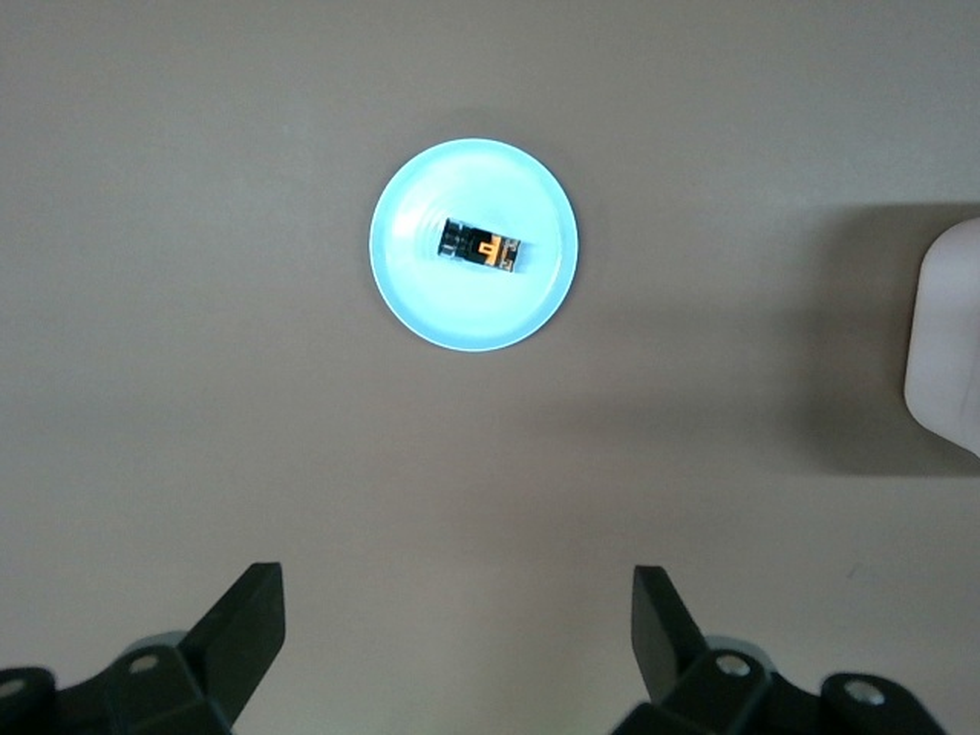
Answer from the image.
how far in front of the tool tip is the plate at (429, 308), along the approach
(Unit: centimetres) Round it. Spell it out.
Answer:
forty centimetres
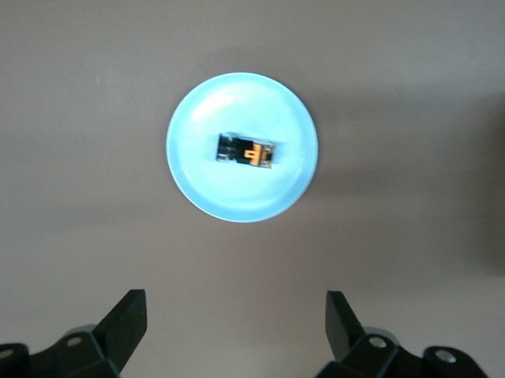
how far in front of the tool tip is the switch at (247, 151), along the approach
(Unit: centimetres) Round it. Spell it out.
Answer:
twenty centimetres
